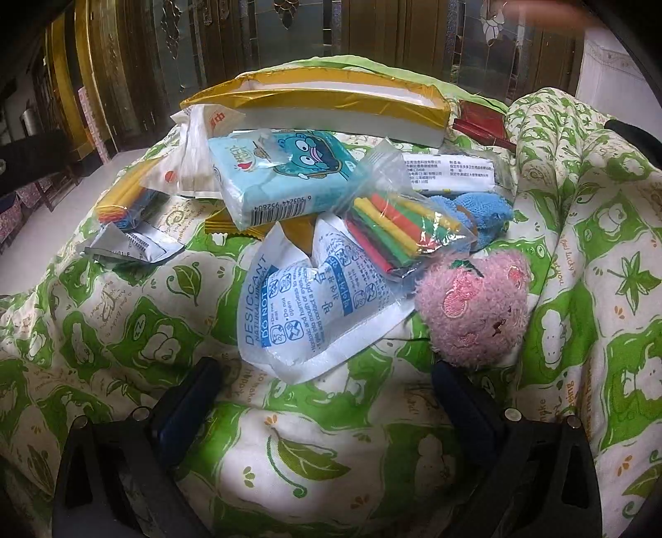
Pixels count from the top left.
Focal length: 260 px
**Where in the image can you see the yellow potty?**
I can't spot any yellow potty.

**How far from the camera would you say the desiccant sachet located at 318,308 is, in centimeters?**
Its depth is about 8.9 cm.

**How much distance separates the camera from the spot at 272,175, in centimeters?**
Somewhere near 10.2 cm.

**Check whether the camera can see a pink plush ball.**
Yes

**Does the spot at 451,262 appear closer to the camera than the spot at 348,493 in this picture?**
No

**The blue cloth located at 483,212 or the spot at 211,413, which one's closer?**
I'd say the spot at 211,413.

